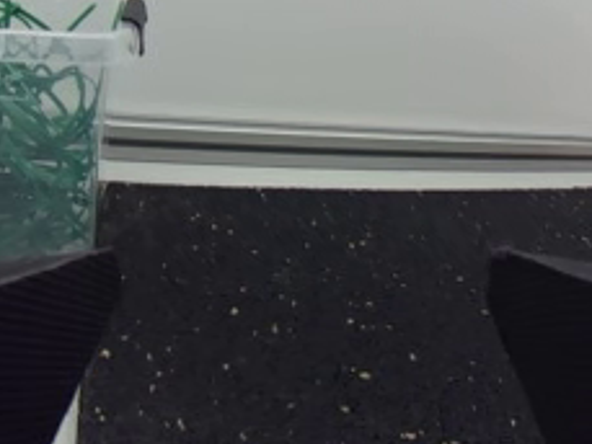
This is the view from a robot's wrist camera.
As far as I can tell, point (244, 9) is 579 millimeters from the camera.
In camera coordinates, point (32, 107) has a depth of 296 millimeters.
The camera sees point (298, 354) at a depth of 338 millimeters.
Between point (311, 414) and point (3, 344), the more distant from the lens is point (311, 414).
